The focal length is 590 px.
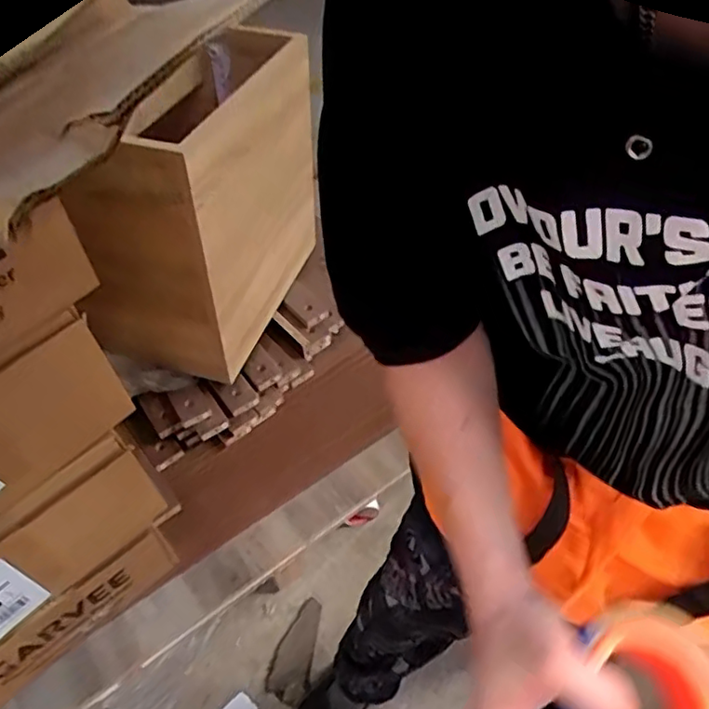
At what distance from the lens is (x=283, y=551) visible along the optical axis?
115.5 centimetres

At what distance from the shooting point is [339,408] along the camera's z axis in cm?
111.7

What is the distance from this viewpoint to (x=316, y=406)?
1.071 meters

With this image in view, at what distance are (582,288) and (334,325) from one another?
0.814 m

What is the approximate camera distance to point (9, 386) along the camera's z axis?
49.3cm

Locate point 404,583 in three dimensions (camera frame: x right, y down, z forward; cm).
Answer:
(6.0, 27.7, 71.8)

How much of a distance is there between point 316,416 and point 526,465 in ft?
1.992

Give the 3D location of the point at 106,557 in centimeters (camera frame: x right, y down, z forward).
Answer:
(-29.0, 23.8, 69.6)

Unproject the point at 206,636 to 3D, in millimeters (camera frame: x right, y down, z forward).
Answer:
(-291, 553, 1165)

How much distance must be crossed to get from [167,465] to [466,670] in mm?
673

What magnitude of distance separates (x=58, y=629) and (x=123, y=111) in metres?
0.655

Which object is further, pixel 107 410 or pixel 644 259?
pixel 107 410

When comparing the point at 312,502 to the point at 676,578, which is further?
the point at 312,502

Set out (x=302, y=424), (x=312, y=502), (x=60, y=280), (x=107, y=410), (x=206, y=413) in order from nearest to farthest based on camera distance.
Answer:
1. (x=60, y=280)
2. (x=107, y=410)
3. (x=206, y=413)
4. (x=302, y=424)
5. (x=312, y=502)

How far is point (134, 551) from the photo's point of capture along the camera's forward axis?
0.732 meters

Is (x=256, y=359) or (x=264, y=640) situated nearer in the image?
(x=256, y=359)

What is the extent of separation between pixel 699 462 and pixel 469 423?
135mm

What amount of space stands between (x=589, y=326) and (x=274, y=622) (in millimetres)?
1075

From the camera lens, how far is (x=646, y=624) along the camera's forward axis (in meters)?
0.341

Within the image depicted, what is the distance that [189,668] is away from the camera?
1.145m

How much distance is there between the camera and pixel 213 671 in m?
1.129

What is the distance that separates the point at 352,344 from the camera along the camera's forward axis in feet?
3.602

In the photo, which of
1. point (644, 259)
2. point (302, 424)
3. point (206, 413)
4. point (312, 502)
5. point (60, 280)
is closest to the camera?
point (644, 259)
